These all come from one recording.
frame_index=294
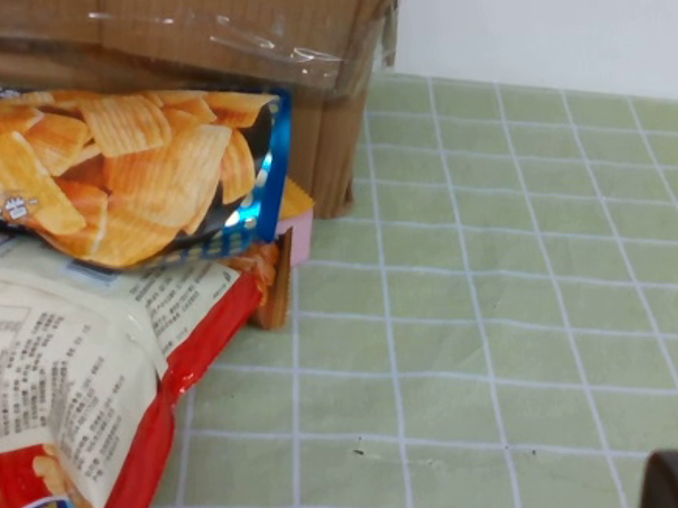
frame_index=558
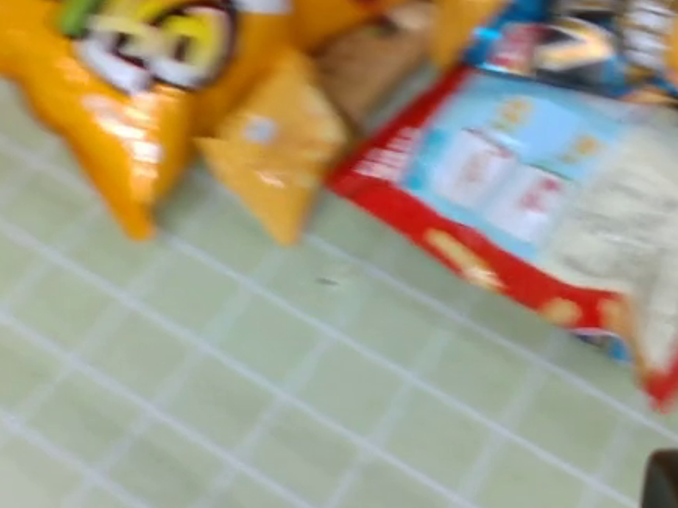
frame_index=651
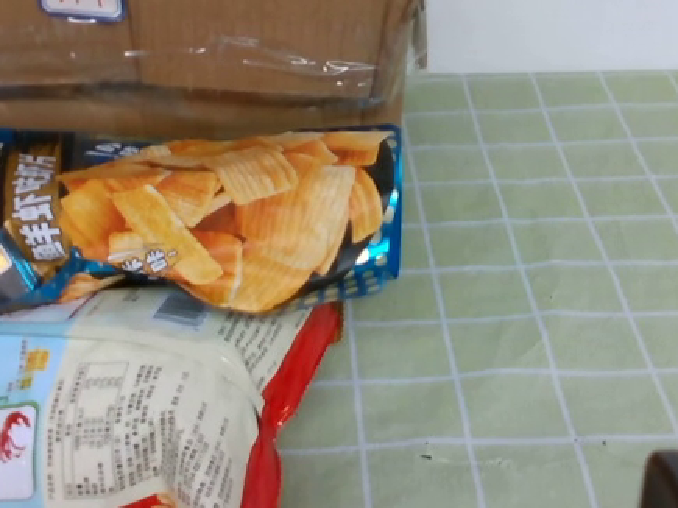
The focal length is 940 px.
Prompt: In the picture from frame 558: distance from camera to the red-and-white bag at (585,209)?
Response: ~43.5 cm.

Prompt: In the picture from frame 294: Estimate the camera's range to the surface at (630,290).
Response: ~54.3 cm.

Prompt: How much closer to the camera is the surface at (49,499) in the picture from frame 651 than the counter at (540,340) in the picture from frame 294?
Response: 14.6 cm.

